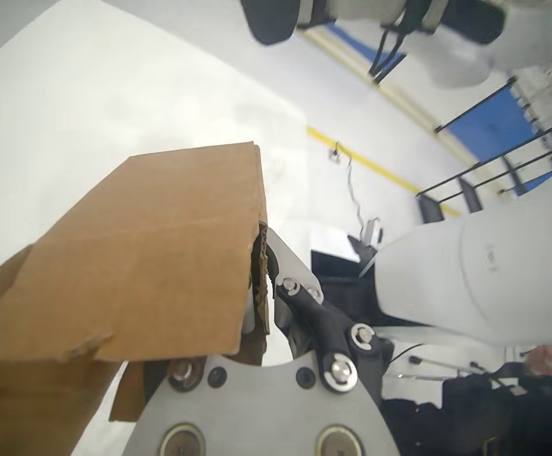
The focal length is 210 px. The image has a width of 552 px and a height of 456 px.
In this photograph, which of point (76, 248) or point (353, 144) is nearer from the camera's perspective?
point (76, 248)

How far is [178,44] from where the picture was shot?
0.43 meters

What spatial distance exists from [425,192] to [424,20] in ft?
8.21

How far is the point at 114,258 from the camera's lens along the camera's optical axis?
6.1cm

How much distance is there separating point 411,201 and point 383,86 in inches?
75.37

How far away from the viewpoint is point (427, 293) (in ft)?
1.14

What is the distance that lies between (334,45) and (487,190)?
3203mm

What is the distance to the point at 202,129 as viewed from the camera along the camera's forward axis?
0.39 m

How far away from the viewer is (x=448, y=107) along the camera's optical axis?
279.6 centimetres

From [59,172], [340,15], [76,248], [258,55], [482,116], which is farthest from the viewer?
[482,116]

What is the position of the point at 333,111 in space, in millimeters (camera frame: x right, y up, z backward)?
(657, 1132, -1910)

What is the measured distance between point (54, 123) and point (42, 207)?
13.0 centimetres

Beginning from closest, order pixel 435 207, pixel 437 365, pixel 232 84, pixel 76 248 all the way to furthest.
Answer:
1. pixel 76 248
2. pixel 232 84
3. pixel 437 365
4. pixel 435 207

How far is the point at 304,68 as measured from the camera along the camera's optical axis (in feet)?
6.58

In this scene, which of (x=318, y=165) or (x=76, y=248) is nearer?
(x=76, y=248)

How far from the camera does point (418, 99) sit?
9.215 feet

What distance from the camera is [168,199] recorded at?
0.265ft

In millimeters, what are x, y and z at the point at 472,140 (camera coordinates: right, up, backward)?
(3385, 1482, -3085)

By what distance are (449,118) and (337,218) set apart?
3251 millimetres

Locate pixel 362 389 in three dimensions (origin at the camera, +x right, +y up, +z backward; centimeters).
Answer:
(2.7, -4.4, -5.5)

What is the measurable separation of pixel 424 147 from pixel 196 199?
3608 mm

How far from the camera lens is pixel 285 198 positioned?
1.434ft

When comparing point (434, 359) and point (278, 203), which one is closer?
point (278, 203)
